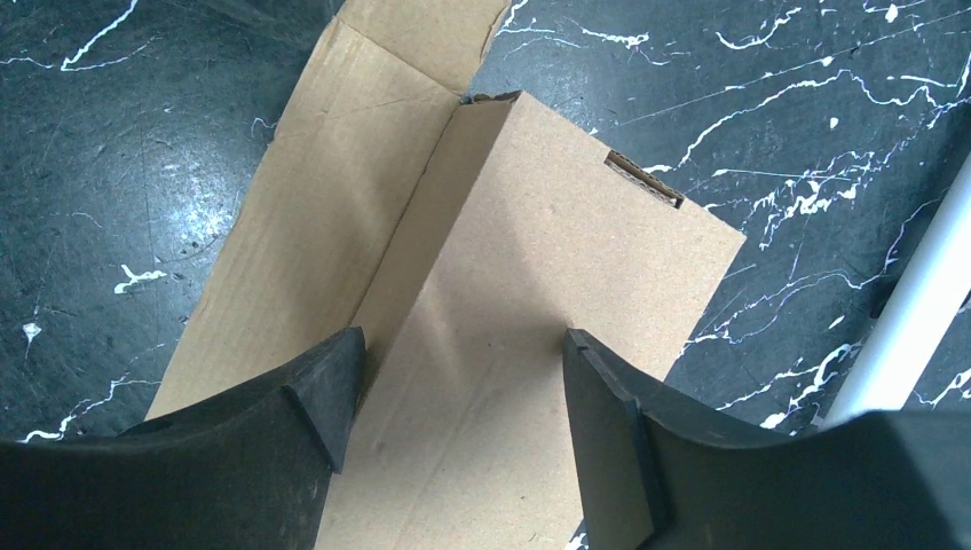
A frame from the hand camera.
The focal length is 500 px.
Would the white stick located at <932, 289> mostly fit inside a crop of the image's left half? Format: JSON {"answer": "no"}
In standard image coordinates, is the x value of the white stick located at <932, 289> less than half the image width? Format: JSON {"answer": "no"}
